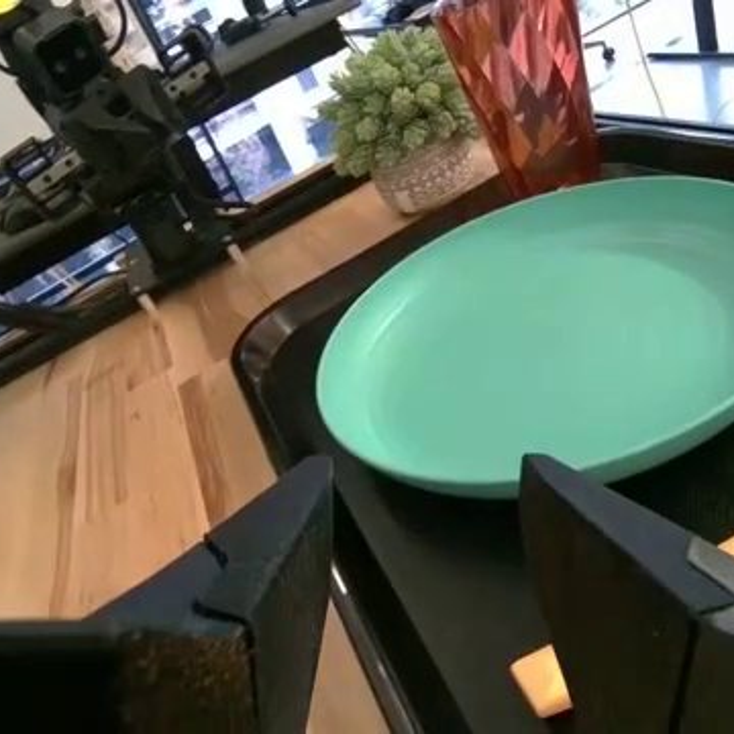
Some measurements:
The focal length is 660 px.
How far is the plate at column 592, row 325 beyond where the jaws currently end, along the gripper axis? About 25 cm, forward only.
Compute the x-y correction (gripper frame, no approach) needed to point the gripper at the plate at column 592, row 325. Shift 11 cm right and 5 cm down.
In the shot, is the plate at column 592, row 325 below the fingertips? No.
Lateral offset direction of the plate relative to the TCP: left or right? The plate? right.
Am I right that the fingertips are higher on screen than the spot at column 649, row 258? No.
